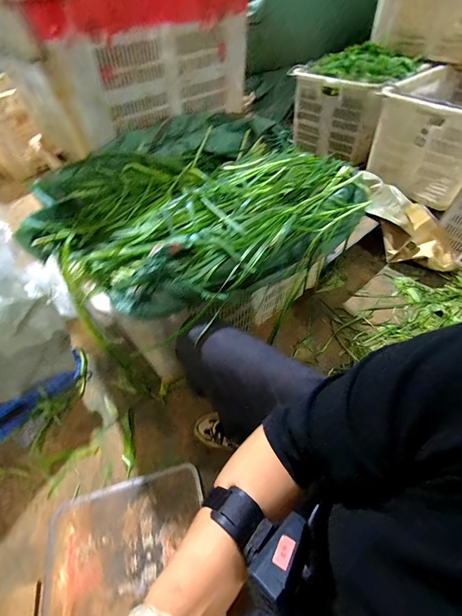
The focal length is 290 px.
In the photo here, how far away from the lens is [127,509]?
0.651 metres

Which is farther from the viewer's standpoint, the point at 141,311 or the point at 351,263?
the point at 351,263

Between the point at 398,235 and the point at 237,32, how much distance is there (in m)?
0.911

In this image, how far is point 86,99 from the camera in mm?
703

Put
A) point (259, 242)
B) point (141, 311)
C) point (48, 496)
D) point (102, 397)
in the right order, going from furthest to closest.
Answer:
point (102, 397), point (48, 496), point (259, 242), point (141, 311)

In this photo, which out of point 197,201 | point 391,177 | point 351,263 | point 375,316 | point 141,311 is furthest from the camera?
point 391,177

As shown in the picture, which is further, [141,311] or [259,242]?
[259,242]

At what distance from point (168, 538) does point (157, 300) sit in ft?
1.715

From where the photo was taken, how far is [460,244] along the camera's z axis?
1206 millimetres

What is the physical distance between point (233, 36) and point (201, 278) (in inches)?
32.35

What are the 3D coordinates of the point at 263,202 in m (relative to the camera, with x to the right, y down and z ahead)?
(0.068, -0.221, 0.603)

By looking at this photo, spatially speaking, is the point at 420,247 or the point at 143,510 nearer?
the point at 143,510

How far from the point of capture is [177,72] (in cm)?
79.4

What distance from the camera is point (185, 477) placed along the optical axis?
27.33 inches

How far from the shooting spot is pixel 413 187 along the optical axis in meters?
1.334

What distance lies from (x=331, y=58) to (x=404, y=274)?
1.141m

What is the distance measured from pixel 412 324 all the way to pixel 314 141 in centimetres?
109.4

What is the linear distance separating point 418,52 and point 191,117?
4.606 ft

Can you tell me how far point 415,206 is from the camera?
1.262 metres

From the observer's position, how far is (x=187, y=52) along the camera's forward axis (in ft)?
2.577

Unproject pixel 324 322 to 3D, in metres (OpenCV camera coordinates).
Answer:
(0.341, 0.054, 1.058)

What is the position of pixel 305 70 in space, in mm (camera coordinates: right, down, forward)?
(358, -1140, 1386)

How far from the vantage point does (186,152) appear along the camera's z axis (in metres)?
0.814
